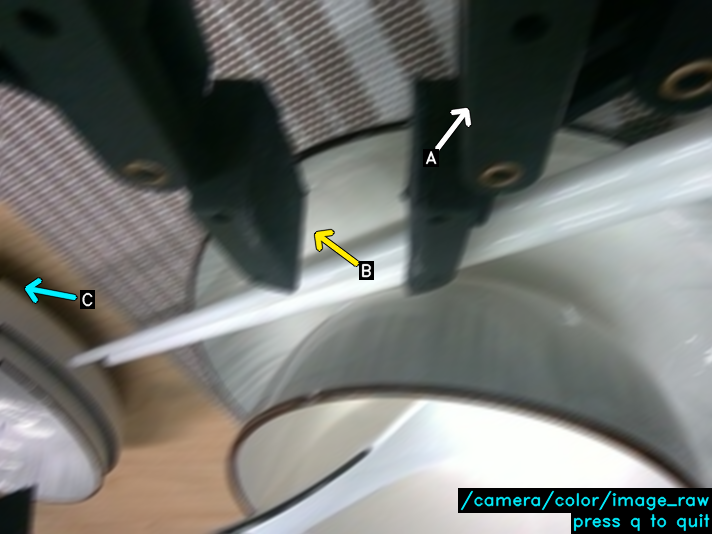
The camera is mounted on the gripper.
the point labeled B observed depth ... 6 in
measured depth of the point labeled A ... 2 in
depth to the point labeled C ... 9 in
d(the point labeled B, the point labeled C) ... 6 in
